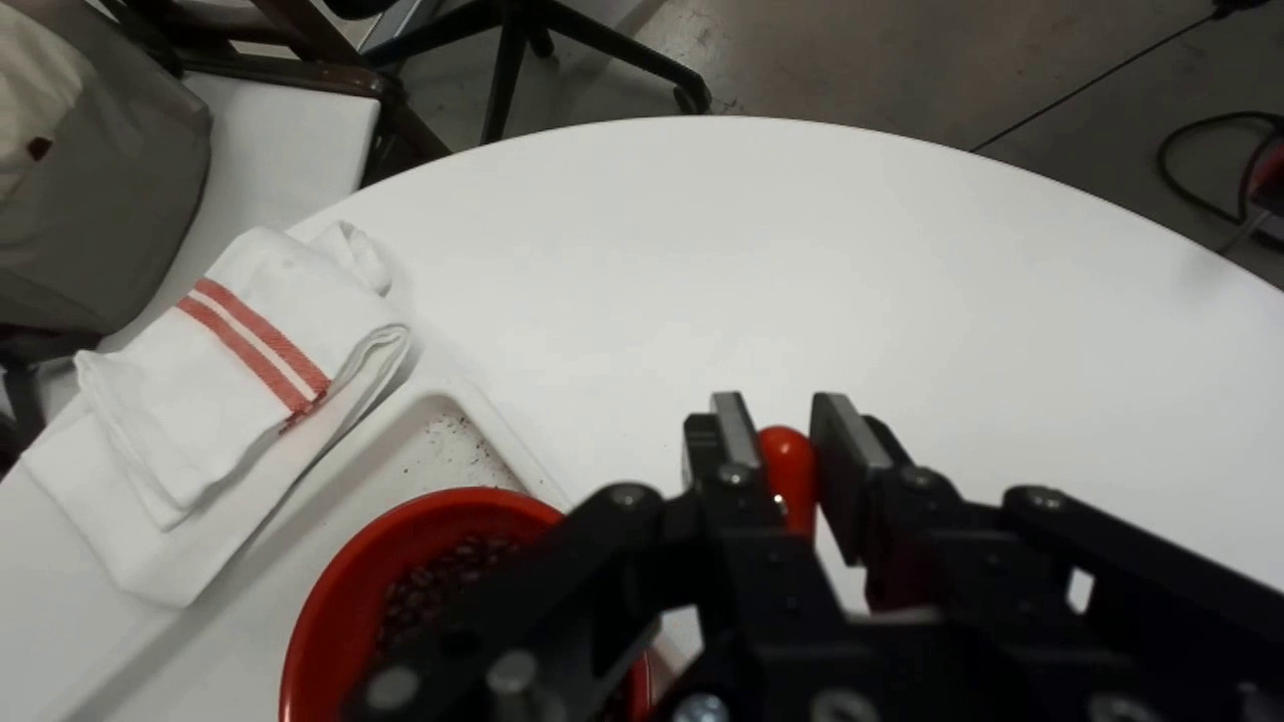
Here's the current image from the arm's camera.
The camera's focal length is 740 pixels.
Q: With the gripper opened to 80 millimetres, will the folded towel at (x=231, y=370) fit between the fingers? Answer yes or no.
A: No.
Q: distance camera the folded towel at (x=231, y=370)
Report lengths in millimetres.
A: 391
